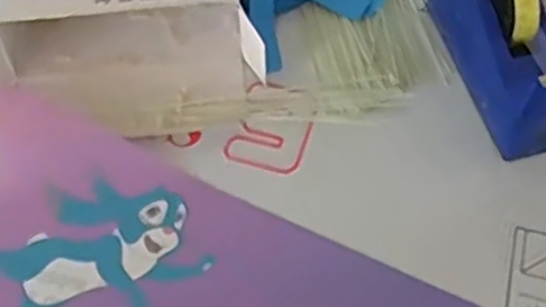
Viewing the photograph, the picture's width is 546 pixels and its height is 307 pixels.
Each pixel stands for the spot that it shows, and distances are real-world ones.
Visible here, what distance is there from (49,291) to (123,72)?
0.679 feet

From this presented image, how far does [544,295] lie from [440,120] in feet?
0.58

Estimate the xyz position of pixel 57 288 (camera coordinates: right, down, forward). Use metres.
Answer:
(-0.162, 0.101, 0.616)

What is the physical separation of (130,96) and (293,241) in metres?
0.20

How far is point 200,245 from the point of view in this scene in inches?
24.76

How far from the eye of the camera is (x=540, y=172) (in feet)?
2.07

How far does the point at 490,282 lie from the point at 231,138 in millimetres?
253

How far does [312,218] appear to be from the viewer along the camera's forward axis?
637mm

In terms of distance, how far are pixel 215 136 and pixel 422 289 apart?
0.741ft

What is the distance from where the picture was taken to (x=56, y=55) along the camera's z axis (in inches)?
29.46

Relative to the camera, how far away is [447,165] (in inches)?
25.19

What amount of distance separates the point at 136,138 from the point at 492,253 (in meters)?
0.32

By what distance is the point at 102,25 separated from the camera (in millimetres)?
772

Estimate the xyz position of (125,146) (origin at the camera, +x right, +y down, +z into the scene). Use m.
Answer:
(-0.126, -0.007, 0.680)

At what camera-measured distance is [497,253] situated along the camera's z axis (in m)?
0.60

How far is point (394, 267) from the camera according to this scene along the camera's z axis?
0.60 m

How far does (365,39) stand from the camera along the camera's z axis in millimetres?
729

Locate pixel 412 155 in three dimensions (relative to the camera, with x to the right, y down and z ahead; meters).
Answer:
(0.120, 0.002, 0.645)
